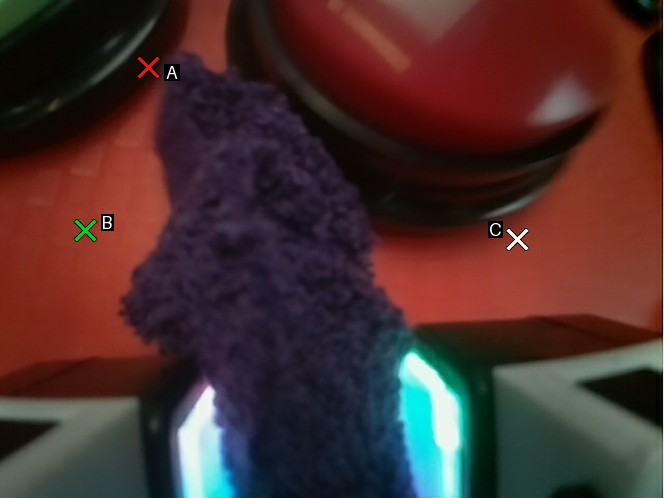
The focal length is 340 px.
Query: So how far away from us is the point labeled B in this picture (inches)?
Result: approx. 3.4 in
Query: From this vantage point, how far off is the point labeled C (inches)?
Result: approx. 3.7 in
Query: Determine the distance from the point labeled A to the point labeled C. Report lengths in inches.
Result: approx. 4.5 in
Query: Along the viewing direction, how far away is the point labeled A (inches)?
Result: approx. 3.7 in
